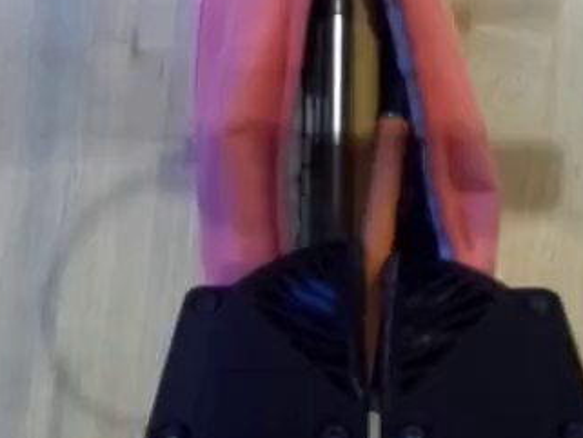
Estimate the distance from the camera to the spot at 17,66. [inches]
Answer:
10.9
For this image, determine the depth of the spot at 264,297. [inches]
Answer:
5.9
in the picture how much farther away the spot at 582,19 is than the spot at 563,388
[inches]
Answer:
5.6
